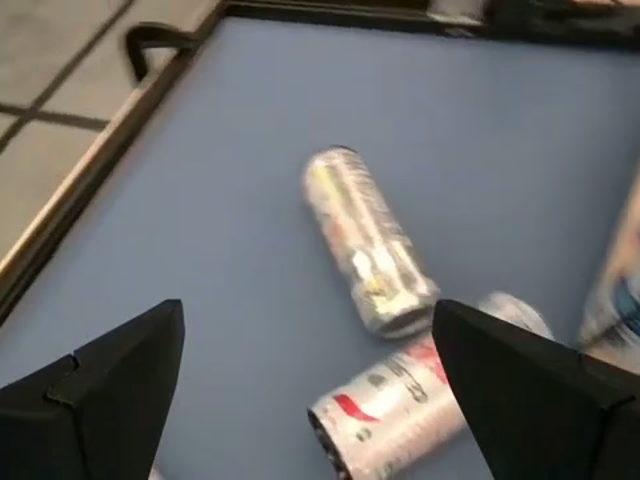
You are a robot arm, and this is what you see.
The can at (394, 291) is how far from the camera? 29.4 centimetres
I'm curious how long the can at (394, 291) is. 16.5 centimetres
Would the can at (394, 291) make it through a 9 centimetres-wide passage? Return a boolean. true
